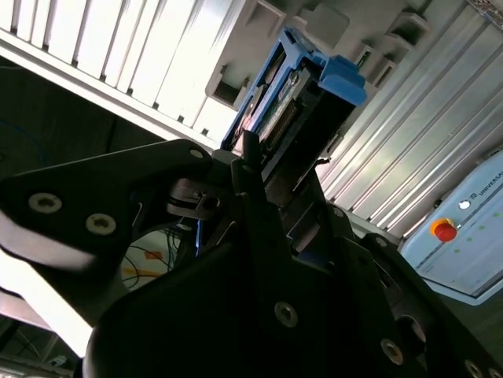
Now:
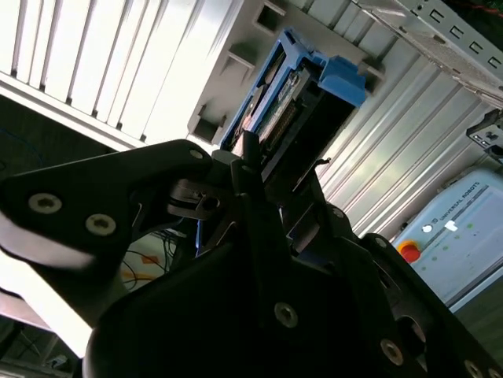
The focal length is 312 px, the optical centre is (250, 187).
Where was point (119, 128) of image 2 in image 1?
[129, 94]
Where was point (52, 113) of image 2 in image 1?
[56, 77]
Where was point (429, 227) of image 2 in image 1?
[466, 204]
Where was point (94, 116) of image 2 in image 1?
[103, 81]
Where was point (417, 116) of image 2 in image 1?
[458, 78]
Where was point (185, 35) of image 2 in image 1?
out of view
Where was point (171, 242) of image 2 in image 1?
[175, 237]
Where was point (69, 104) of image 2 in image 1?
[75, 66]
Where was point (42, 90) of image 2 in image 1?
[46, 50]
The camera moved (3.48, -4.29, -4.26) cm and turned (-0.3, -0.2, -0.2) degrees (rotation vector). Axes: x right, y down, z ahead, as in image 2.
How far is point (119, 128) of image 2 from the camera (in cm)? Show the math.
Same point in image 1: (129, 94)
Lens distortion: small
With the camera's turn undone = (129, 94) rotated by (0.3, 0.2, 0.2) degrees = (130, 92)
Shift in y = 92 - 128 = -36 px
Pixels from centre = 92 - 187 = -95 px
Depth = (focal length * move down - pixels from centre * move ahead) / shift = (312 * (-4.29) - (-95) * (-4.26)) / (-36) = (-1338.48 - 404.7) / (-36) = -1743.18 / (-36) = 48.4 cm
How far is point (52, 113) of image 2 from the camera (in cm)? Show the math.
Same point in image 1: (56, 77)
Lens distortion: small
With the camera's turn undone = (56, 77) rotated by (0.3, 0.2, 0.2) degrees = (58, 75)
Shift in y = 75 - 113 = -38 px
Pixels from centre = 75 - 187 = -112 px
Depth = (focal length * move down - pixels from centre * move ahead) / shift = (312 * (-4.29) - (-112) * (-4.26)) / (-38) = (-1338.48 - 477.12) / (-38) = -1815.6 / (-38) = 47.8 cm
